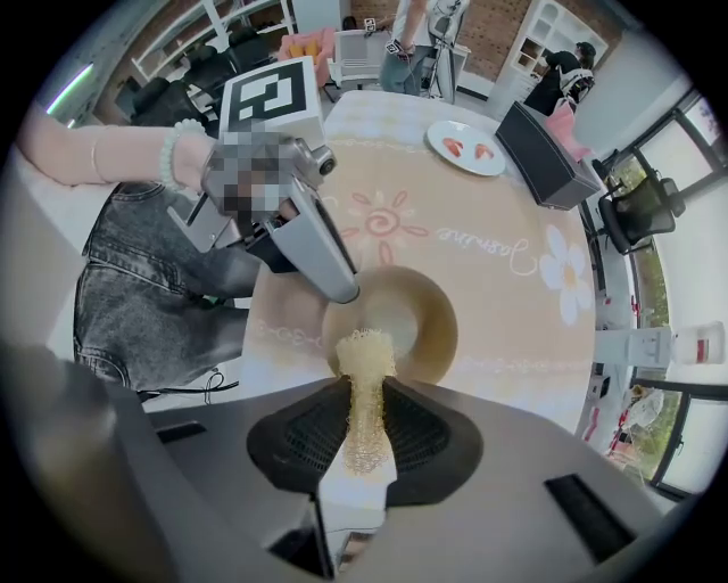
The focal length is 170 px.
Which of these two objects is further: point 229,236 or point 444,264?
point 444,264

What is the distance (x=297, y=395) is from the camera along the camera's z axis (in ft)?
0.24

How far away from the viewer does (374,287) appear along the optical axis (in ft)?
0.56

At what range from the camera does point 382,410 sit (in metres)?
0.10

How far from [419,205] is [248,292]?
41.9cm

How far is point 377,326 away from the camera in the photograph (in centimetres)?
18.9

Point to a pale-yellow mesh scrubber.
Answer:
(365, 355)

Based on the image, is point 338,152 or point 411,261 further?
point 338,152

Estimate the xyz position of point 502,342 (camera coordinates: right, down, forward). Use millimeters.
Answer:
(181, 64, 189)

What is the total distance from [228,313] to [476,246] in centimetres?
53.0

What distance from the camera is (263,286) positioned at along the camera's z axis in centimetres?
20.8

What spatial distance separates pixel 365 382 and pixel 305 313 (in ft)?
0.41

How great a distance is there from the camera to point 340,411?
0.287ft

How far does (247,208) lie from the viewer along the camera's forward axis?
3.73 inches

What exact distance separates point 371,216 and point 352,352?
0.18m

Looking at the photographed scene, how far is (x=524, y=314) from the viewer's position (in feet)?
0.63

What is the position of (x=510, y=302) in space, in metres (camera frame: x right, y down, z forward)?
(0.200, 0.011, 0.196)

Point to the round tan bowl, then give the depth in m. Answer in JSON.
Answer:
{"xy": [415, 321], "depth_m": 0.184}

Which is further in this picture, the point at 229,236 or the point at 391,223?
the point at 391,223
